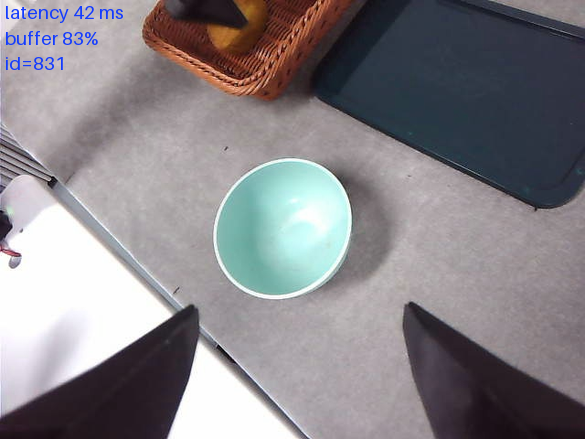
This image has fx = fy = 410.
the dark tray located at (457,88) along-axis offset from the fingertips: 0.293 meters
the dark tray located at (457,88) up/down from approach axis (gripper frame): up 0.046 meters
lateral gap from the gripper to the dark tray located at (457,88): right 0.144 meters
